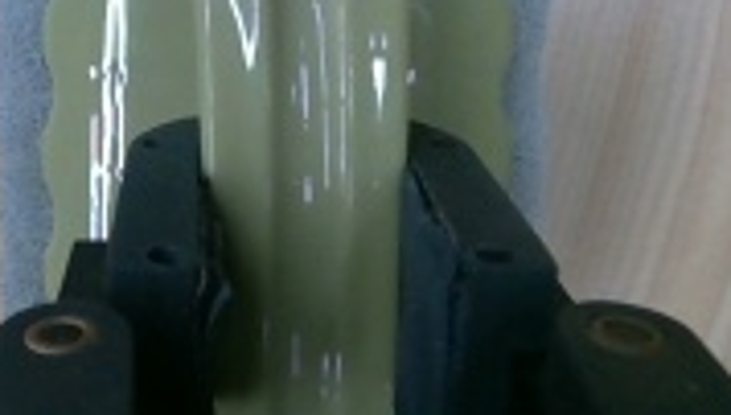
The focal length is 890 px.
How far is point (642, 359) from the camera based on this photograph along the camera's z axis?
75mm

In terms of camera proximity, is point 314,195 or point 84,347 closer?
point 84,347

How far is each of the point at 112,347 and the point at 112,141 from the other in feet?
0.138

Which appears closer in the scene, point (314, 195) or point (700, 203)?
point (314, 195)

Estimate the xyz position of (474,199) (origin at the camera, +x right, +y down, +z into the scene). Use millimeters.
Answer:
(10, -1, 89)

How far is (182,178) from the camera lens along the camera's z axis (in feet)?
0.288

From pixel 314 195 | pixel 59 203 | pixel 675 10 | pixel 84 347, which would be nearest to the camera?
pixel 84 347

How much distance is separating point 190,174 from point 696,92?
0.652 feet

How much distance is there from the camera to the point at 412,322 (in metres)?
0.090

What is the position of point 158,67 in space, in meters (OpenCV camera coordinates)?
(-0.024, -0.016, 0.099)

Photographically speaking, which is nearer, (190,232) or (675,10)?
(190,232)

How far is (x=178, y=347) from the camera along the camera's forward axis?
0.249ft

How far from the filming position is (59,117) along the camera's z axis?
0.358 ft

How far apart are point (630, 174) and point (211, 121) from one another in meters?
0.193

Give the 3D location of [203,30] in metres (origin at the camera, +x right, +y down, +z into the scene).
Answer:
(-0.017, -0.018, 0.088)

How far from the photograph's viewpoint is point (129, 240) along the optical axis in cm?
7.8

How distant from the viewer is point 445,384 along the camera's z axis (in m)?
0.083

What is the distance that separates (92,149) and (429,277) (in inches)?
1.83

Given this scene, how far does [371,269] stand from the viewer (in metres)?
0.092

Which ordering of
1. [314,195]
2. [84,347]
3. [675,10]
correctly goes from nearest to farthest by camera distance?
[84,347]
[314,195]
[675,10]

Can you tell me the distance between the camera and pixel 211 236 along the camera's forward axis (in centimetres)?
8.7

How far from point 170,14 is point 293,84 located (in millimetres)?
18

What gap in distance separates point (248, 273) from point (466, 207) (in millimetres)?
22
